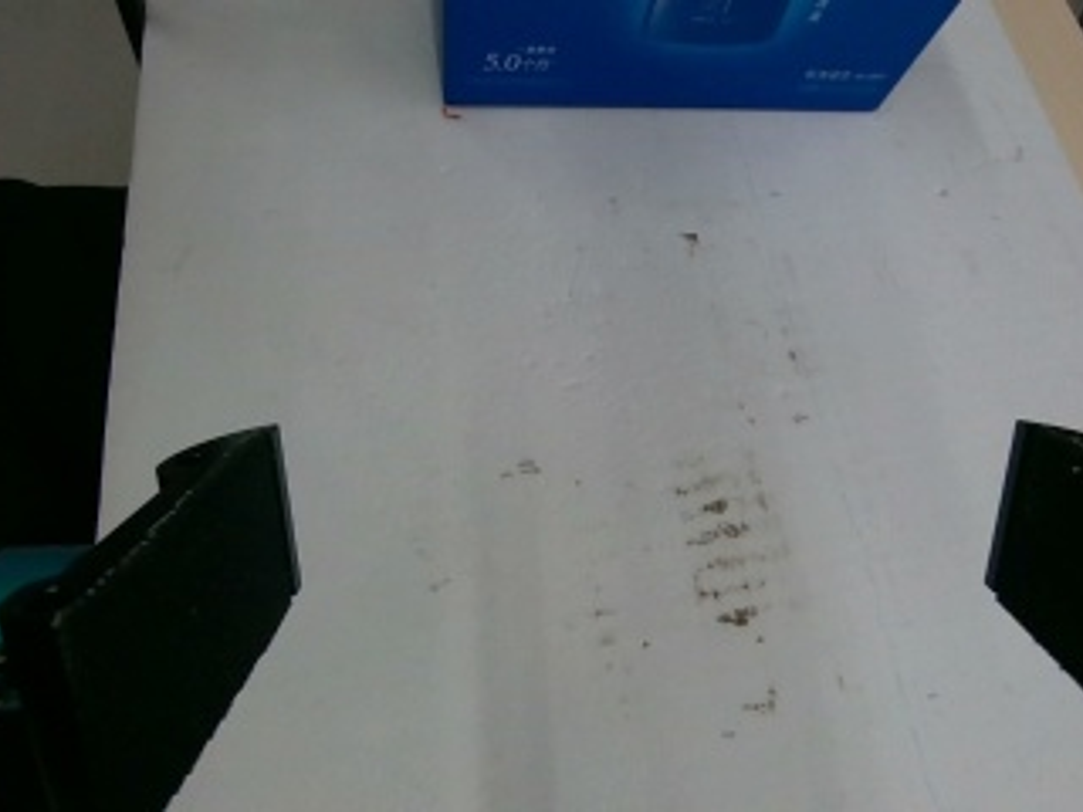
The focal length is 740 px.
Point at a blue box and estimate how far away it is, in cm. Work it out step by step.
Position in the image: (783, 55)
Opposite edges: (441, 55), (915, 55)
Apparent size = 915 - 441 = 474 px
Real size ≈ 24.3 cm
Depth = focal length × real size / apparent size = 740 × 24.3 / 474 = 37.9 cm
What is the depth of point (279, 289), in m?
0.318
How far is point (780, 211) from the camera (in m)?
0.378
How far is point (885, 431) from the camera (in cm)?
33.8
